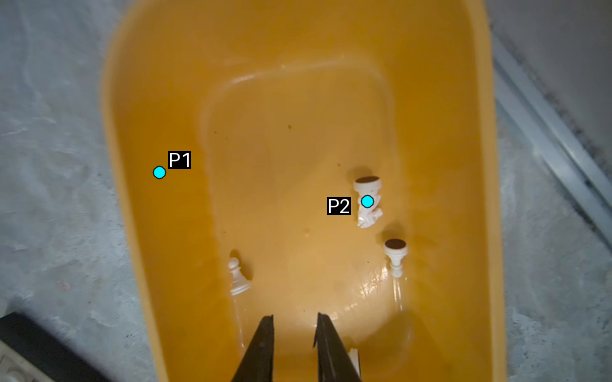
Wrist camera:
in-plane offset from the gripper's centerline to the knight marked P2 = right 0.05 m, up 0.03 m
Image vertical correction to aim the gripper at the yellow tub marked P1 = up
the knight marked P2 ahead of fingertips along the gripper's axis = 0.07 m
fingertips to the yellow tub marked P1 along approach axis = 0.05 m
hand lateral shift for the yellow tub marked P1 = left 0.07 m
